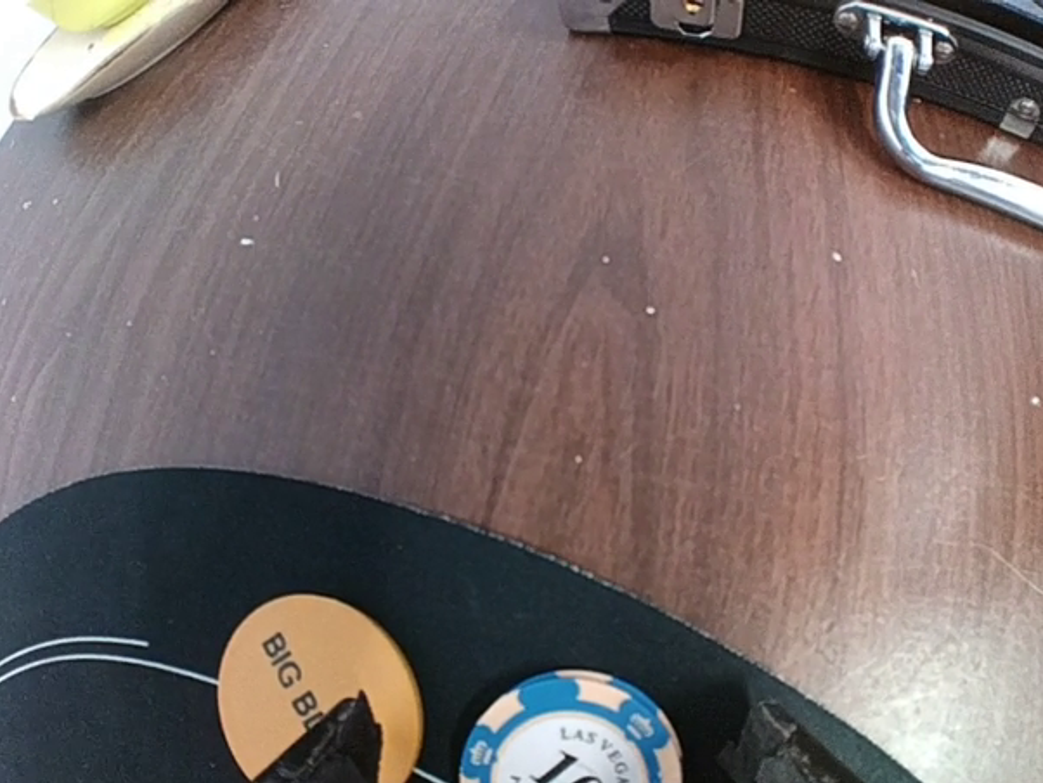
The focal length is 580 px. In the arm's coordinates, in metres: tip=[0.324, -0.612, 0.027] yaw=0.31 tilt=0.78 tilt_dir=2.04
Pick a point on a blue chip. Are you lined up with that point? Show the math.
Blue chip: at (572, 771)
Spot straight below the gripper: (559, 735)
Gap right in the picture ~ 0.002 m
Gap up in the picture ~ -0.007 m
Picture right, in the arm's axes = (cos(yaw), sin(yaw)) = (cos(0.31), sin(0.31)) = (0.952, 0.305)
Picture up, in the arm's axes = (-sin(yaw), cos(yaw)) = (-0.305, 0.952)
Move = gap right * picture right + gap up * picture up = 0.002 * (0.952, 0.305) + (-0.007) * (-0.305, 0.952) = (0.004, -0.006) m
Goal = tip + move = (0.324, -0.612) + (0.004, -0.006) = (0.328, -0.618) m
Length of the move = sqrt(0.004**2 + (-0.006)**2) = 0.007 m
Lined up (within 0.02 m)? 0.007 < 0.02, so yes
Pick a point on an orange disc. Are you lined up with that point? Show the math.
Orange disc: at (304, 669)
Spot straight below the gripper: (559, 735)
Gap right in the picture ~ -0.054 m
Gap up in the picture ~ 0.008 m
Picture right, in the arm's axes = (cos(yaw), sin(yaw)) = (cos(0.31), sin(0.31)) = (0.952, 0.305)
Picture up, in the arm's axes = (-sin(yaw), cos(yaw)) = (-0.305, 0.952)
Move = gap right * picture right + gap up * picture up = -0.054 * (0.952, 0.305) + 0.008 * (-0.305, 0.952) = (-0.054, -0.009) m
Goal = tip + move = (0.324, -0.612) + (-0.054, -0.009) = (0.270, -0.621) m
Length of the move = sqrt((-0.054)**2 + (-0.009)**2) = 0.055 m
Lined up (within 0.02 m)? 0.055 >= 0.02, so no
